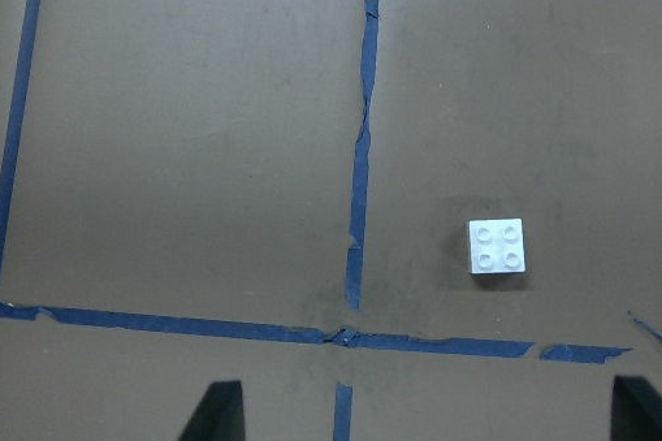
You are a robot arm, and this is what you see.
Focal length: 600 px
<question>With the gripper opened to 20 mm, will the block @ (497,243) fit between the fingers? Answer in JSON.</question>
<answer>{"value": false}</answer>
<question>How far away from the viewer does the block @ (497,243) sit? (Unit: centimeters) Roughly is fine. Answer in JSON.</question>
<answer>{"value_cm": 36}</answer>
